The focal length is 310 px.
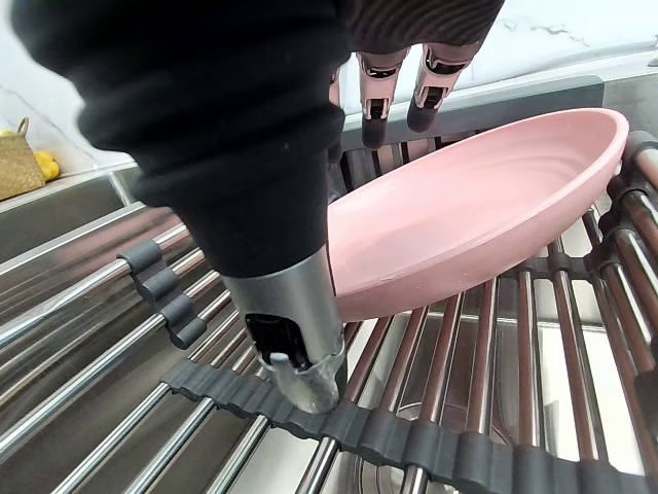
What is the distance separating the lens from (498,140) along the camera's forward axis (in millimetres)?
215

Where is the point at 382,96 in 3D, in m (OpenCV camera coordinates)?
(0.031, -0.083, 0.158)

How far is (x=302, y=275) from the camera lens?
61mm

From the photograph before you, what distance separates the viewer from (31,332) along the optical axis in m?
0.137

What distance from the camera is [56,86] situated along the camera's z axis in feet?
2.033

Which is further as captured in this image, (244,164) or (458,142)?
(458,142)

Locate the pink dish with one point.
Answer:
[482,206]

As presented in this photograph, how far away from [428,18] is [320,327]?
0.246 ft

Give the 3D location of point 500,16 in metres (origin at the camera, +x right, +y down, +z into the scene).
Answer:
(0.180, -0.244, 0.311)

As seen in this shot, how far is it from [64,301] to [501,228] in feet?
0.612

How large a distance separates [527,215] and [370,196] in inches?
7.78

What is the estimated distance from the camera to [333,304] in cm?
7.3

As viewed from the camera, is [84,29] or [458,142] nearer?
[84,29]

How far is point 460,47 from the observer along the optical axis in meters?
0.094

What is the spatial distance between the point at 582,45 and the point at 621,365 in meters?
0.343

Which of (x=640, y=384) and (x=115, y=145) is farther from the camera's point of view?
(x=640, y=384)

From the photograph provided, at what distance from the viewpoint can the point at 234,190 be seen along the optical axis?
0.048 meters

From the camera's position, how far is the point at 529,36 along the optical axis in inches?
12.07
